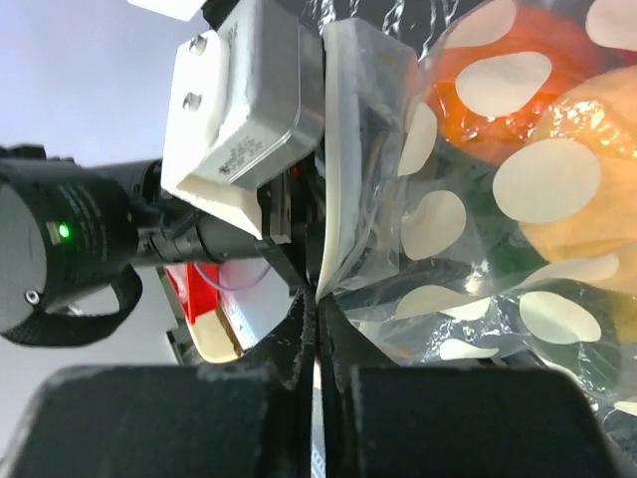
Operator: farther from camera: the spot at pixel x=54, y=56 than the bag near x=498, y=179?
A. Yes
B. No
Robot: A. Yes
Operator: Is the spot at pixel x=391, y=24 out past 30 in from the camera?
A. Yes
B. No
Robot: B. No
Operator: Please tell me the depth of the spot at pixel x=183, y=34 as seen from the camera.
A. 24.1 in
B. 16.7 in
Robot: A. 24.1 in
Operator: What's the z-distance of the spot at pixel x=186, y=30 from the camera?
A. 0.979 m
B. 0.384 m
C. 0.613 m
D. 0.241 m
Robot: C. 0.613 m
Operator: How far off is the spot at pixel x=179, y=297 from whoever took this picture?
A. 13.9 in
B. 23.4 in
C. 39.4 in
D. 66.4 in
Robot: C. 39.4 in
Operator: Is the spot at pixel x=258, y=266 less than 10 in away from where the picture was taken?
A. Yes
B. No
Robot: B. No
